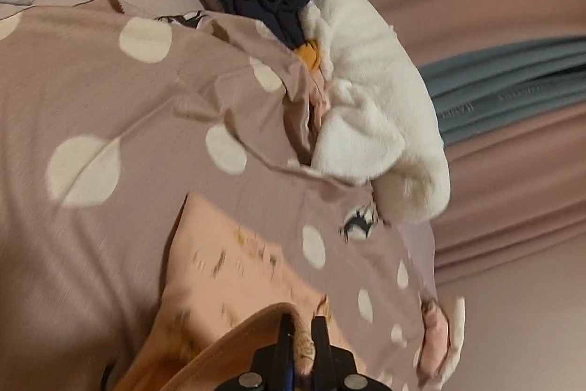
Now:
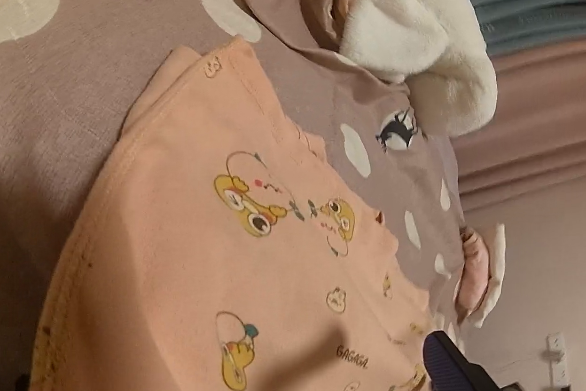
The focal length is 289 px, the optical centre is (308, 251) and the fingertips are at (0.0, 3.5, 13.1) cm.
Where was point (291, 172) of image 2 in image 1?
[247, 278]
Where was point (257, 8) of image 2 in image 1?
[244, 138]
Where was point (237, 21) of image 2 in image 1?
[229, 153]
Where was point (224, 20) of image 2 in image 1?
[220, 155]
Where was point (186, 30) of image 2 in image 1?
[195, 172]
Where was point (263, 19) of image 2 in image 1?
[249, 145]
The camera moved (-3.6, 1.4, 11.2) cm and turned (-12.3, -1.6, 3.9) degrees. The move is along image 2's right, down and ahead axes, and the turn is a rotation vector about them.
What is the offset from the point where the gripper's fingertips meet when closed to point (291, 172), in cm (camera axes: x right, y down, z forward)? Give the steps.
In image 1: (247, 278)
Lens distortion: too large to triangulate
Depth by eye ≈ 16.6 cm
Right of the camera ≈ -1.0 cm
Down from the camera ≈ -4.7 cm
From the fingertips = (right, down, depth) − fingertips = (-1.0, -4.7, 16.6) − (0.0, 3.5, 13.1) = (-1.0, -8.2, 3.5) cm
Would closing now pinch that exact spot? no
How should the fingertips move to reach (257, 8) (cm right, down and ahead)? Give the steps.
In image 1: (244, 138)
Lens distortion: too large to triangulate
Depth by eye ≈ 18.6 cm
Right of the camera ≈ -4.5 cm
Down from the camera ≈ -21.7 cm
From the fingertips = (right, down, depth) − fingertips = (-4.5, -21.7, 18.6) − (0.0, 3.5, 13.1) = (-4.5, -25.2, 5.5) cm
Would closing now pinch that exact spot? no
